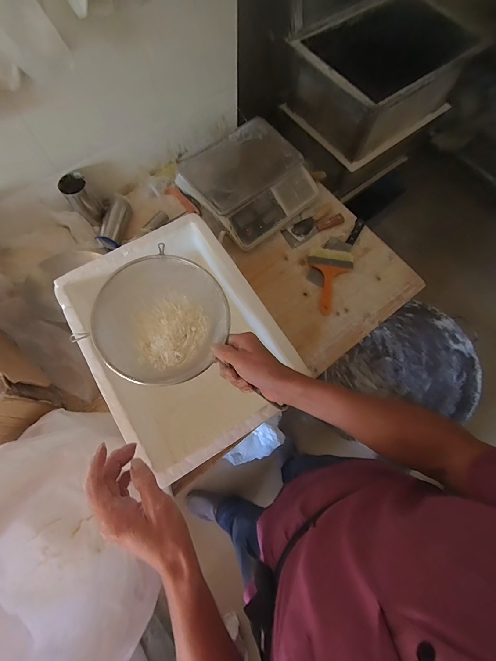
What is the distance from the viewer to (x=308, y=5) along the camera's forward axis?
1.141 metres

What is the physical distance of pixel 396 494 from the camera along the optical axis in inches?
14.64

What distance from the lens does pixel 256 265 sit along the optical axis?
0.894 meters

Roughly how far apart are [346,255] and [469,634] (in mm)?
877

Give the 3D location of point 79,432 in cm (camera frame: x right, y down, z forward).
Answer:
(-33.5, 20.2, 61.0)

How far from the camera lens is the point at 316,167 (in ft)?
4.731

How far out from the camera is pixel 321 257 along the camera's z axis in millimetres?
936

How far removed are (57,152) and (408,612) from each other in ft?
3.435

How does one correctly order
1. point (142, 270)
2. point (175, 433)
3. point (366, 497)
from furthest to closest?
point (175, 433) > point (142, 270) > point (366, 497)

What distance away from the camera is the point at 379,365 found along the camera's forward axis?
49.79 inches

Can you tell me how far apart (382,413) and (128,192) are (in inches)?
38.52

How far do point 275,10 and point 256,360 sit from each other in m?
1.351

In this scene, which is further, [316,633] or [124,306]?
[124,306]

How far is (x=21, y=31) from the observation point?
51.9 cm

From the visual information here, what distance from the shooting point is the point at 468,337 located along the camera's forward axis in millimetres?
1138

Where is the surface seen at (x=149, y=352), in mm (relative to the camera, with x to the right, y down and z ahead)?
(-168, 38, 522)

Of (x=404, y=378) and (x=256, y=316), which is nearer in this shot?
(x=256, y=316)

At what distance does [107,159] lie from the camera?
881mm

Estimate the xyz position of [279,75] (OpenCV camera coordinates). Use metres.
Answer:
(0.130, -1.041, 1.253)

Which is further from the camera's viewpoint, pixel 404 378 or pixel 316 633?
pixel 404 378

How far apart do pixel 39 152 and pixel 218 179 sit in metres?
0.470

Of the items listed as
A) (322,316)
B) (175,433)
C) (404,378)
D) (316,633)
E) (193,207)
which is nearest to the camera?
(316,633)

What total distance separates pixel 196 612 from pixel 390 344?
1149 millimetres
